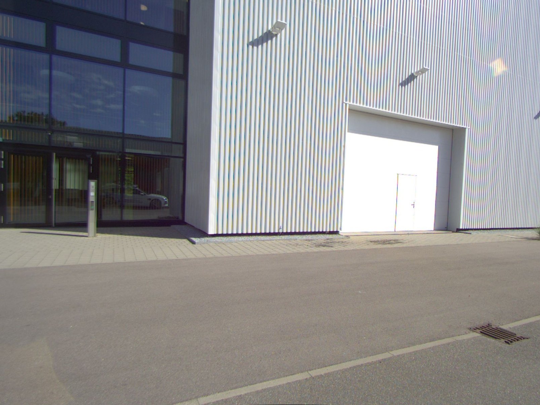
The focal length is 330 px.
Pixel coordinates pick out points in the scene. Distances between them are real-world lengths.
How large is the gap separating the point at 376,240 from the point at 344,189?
9.26ft

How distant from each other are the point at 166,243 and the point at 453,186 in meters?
12.3

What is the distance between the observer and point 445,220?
14562mm

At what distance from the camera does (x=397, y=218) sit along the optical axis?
13413mm

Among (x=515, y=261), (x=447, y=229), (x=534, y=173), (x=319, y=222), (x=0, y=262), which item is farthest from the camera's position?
(x=534, y=173)

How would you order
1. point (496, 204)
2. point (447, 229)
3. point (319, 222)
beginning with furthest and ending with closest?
point (496, 204) → point (447, 229) → point (319, 222)

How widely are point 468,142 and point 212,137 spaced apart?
11319 mm

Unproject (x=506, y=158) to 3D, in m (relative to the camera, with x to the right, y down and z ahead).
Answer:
(11.40, -2.03, 15.29)

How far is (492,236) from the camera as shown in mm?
12052

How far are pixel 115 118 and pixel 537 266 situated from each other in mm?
13071

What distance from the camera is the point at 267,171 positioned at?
10.1 meters

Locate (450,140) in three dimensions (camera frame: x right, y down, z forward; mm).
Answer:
(8100, -2697, 14444)

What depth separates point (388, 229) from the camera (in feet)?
42.2

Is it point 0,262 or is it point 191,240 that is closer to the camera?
point 0,262

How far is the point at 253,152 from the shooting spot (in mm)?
9971

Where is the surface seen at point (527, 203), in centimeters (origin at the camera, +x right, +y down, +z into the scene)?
(1333, 3, 1633)

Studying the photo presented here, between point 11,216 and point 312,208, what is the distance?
36.1 ft

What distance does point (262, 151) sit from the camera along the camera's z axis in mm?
10056

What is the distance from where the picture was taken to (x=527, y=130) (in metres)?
16.0

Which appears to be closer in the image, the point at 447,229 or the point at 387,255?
the point at 387,255

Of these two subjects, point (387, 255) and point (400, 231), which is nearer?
point (387, 255)

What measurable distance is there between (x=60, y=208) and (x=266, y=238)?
707 cm

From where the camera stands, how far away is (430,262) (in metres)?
7.53
